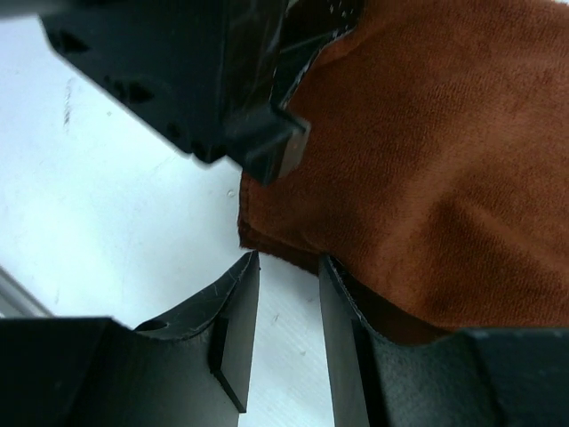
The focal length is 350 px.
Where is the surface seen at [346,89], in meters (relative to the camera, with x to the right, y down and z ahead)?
(0.022, -0.052, 0.139)

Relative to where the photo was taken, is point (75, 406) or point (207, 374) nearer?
point (75, 406)

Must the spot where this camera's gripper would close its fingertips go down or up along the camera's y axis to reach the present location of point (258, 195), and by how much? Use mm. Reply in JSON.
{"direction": "up", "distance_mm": 29}

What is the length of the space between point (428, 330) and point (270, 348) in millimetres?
133

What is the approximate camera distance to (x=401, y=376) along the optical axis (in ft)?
0.16

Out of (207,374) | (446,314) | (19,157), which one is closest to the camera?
(207,374)

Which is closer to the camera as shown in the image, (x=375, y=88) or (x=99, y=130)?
(x=375, y=88)

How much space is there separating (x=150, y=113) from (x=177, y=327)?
0.04m

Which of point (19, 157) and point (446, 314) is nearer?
point (446, 314)

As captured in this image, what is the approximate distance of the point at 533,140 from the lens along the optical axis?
0.13 meters

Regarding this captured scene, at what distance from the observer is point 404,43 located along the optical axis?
130mm

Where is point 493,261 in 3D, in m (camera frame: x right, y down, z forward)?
(0.080, 0.017, 0.137)

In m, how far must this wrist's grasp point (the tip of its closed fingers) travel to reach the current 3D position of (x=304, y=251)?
0.02

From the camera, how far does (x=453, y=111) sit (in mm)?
126

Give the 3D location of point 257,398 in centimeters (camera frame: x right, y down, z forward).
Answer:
(-2.0, 10.3, 20.0)

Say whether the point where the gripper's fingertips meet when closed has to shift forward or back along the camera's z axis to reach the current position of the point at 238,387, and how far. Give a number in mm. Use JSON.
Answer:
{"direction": "back", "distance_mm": 53}

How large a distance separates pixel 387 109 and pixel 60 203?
0.18 m

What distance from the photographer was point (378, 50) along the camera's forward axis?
13.3 cm

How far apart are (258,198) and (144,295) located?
96 millimetres

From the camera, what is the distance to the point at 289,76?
9.4cm

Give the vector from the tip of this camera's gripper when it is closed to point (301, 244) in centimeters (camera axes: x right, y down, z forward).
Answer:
(0.6, -0.6, 1.1)

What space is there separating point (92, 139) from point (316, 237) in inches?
4.99

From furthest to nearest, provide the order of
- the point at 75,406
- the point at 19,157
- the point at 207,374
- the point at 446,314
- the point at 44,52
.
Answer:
the point at 19,157, the point at 44,52, the point at 446,314, the point at 207,374, the point at 75,406

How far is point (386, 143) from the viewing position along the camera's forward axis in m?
0.14

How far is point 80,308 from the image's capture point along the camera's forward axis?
0.701ft

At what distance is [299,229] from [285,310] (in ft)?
0.16

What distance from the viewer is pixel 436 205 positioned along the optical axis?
0.14 metres
